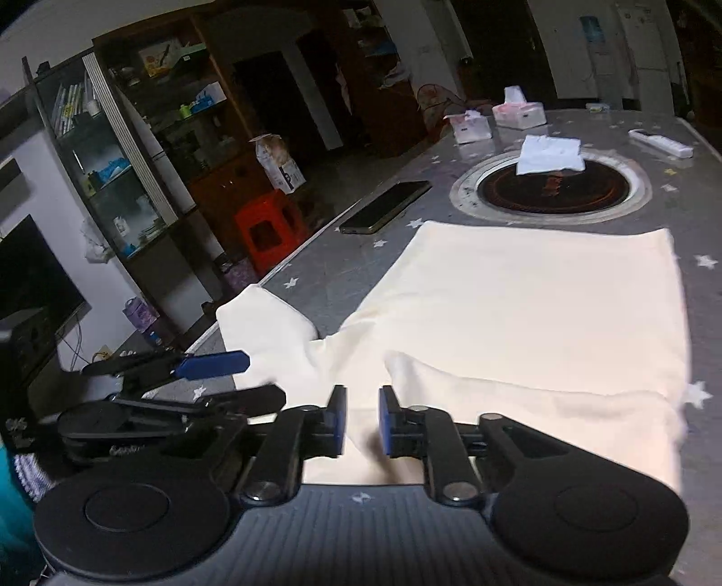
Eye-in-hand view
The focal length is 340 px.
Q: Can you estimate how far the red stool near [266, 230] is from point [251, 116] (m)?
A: Approximately 1.027 metres.
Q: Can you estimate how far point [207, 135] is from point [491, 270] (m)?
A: Approximately 2.443 metres.
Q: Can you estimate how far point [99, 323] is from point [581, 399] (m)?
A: Approximately 2.077 metres.
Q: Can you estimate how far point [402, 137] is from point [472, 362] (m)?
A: Approximately 3.940 metres.
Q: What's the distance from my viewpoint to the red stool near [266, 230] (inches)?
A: 75.7 inches, roughly.
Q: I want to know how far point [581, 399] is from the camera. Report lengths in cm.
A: Estimated at 14.7 centimetres.
